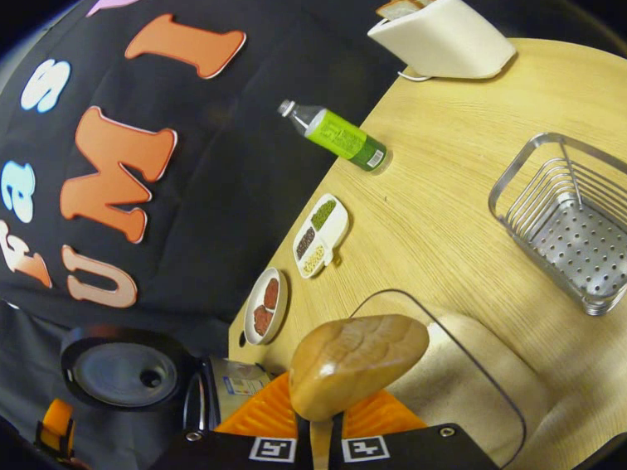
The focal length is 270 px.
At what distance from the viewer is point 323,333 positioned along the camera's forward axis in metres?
0.09

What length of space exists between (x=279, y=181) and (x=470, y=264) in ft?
1.80

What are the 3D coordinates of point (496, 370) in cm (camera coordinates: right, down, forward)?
(15.1, 12.4, 15.3)

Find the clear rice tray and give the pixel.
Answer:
(488, 393)

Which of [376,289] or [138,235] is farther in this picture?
[138,235]

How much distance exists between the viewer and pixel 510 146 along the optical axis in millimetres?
236

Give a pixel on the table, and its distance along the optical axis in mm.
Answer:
(464,194), 285 mm

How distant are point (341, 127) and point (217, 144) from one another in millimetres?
350

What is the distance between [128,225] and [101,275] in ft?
0.87

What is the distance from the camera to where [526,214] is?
19.4cm

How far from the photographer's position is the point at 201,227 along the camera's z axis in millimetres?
702

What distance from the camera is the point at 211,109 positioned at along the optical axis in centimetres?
54.3

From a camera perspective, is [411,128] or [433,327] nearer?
[433,327]

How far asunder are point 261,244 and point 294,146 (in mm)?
337

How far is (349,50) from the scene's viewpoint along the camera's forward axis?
0.51 meters

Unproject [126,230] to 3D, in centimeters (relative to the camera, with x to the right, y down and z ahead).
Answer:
(-53.5, -2.4, 62.7)

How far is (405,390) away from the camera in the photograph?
0.707ft

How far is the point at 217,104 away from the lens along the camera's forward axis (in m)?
0.54

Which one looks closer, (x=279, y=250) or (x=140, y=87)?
(x=140, y=87)
